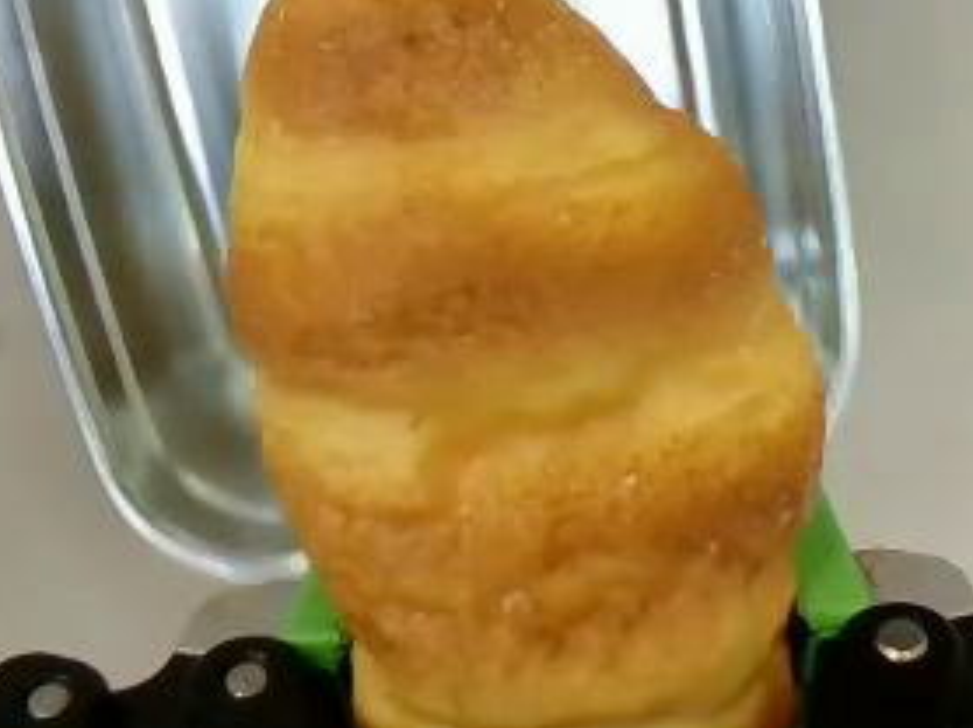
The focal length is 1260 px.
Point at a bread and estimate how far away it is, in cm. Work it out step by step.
Pixel: (523, 337)
Opposite edges: (287, 509), (807, 345)
Size in the image = √((807 − 287)² + (509 − 345)²) = 545 px
Real size ≈ 4.7 cm
Depth = focal length × real size / size in the image = 1260 × 4.7 / 545 = 10.9 cm
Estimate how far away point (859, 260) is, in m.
0.242
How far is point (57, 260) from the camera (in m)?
0.189
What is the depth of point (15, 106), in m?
0.181
